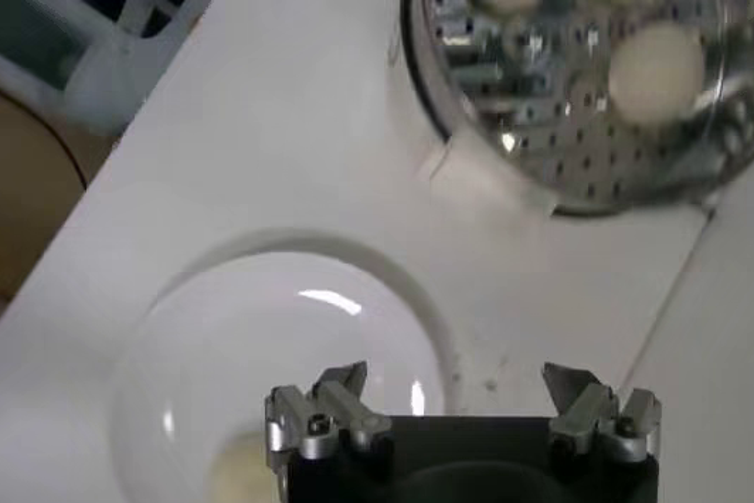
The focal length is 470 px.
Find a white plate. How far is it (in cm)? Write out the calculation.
Location: (279, 315)
Opposite edges: (109, 437), (406, 305)
Size in the image = sqrt((406 - 109)^2 + (437 - 305)^2) = 325 px
Physical size ≈ 29.6 cm
Distance from the camera = focal length * physical size / size in the image = 470 * 29.6 / 325 = 42.8 cm
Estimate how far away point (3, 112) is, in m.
0.940
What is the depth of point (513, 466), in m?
0.140
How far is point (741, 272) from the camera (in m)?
0.507
